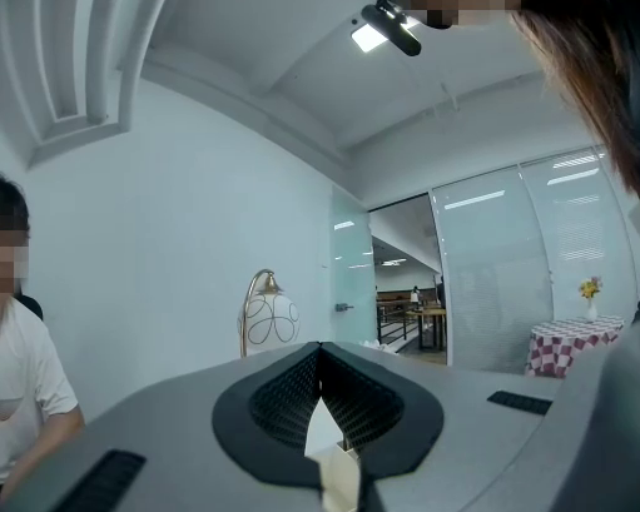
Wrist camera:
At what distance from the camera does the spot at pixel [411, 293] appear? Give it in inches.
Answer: Roughly 106.7in from the viewpoint.
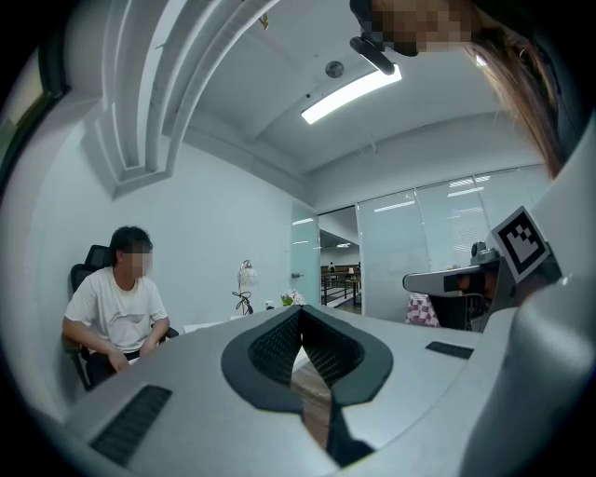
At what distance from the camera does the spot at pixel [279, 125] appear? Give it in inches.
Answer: Roughly 82.6in from the viewpoint.
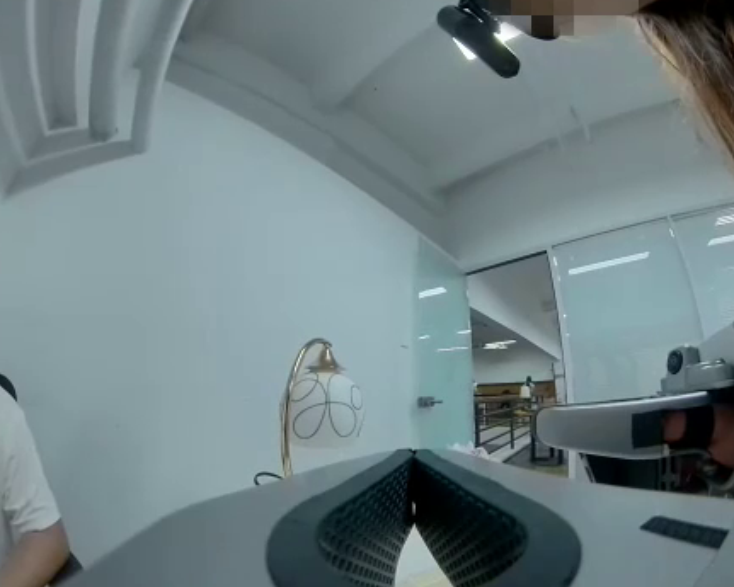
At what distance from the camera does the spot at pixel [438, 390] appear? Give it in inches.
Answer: Roughly 75.4in from the viewpoint.
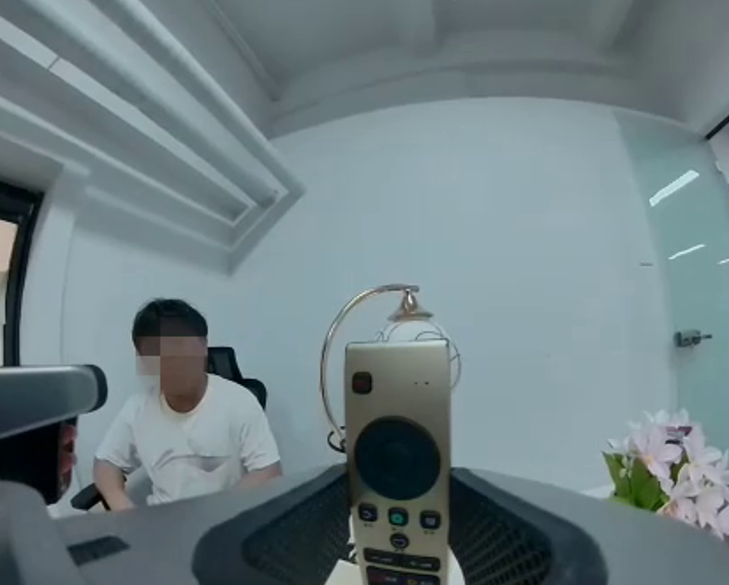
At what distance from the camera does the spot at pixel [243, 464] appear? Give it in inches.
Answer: Roughly 25.9in from the viewpoint.
